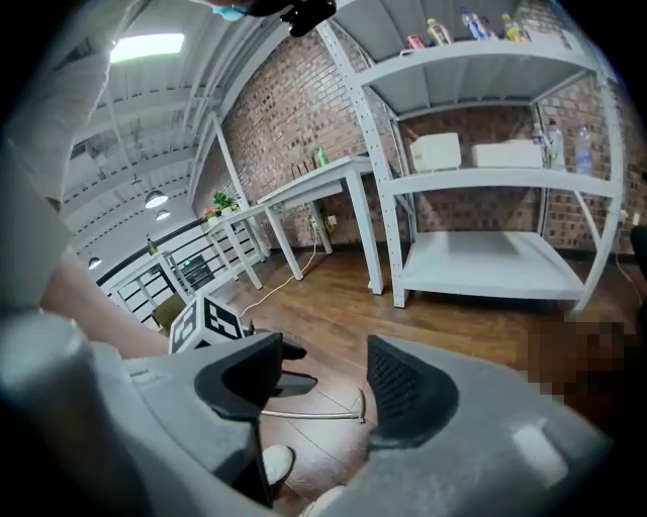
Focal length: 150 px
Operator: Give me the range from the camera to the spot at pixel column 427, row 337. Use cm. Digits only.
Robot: 52.8
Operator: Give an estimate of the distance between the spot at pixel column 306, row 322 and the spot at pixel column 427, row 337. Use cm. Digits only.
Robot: 62.4
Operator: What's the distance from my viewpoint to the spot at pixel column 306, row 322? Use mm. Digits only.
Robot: 849
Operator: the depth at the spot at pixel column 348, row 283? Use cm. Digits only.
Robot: 107.9
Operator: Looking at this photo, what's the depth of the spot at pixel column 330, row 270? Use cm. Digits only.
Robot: 133.5
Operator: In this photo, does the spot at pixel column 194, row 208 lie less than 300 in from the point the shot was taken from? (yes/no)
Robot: yes
